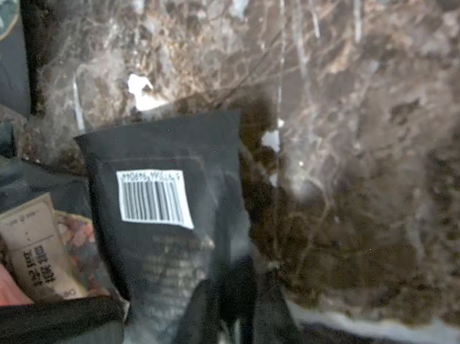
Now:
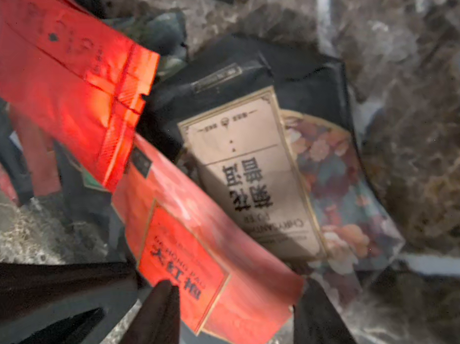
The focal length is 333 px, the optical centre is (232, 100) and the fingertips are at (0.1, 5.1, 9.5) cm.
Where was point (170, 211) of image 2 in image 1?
out of view
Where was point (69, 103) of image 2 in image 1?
out of view
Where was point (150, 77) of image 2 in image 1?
out of view
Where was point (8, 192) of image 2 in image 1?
out of view
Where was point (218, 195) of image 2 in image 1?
[21, 273]
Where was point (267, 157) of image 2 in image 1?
[48, 244]
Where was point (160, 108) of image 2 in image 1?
out of view
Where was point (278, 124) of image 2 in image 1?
[53, 220]
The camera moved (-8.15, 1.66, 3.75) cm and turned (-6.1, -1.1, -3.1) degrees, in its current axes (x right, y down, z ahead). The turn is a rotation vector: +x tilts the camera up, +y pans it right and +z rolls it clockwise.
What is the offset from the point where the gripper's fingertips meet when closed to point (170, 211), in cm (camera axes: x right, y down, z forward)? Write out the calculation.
Same point in image 1: out of view, so can't triangulate
Estimated depth: about 11.5 cm
Right of the camera: about -2.1 cm
Down from the camera: about 3.6 cm
Offset = (right, down, depth) - fingertips = (-2.1, 3.6, 11.5) - (0.1, 5.1, 9.5) = (-2.2, -1.5, 2.0) cm
Between the fingers? no
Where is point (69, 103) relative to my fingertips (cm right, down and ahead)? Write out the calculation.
Same point in image 1: out of view, so can't triangulate
Estimated depth: about 12.2 cm
Right of the camera = (x - centre x) * depth / focal length = (69 - 232) * 12.2 / 333 = -6.0 cm
Down from the camera = (y - centre y) * depth / focal length = (103 - 100) * 12.2 / 333 = 0.1 cm
Offset = (right, down, depth) - fingertips = (-6.0, 0.1, 12.2) - (0.1, 5.1, 9.5) = (-6.1, -5.0, 2.7) cm
Between the fingers? no
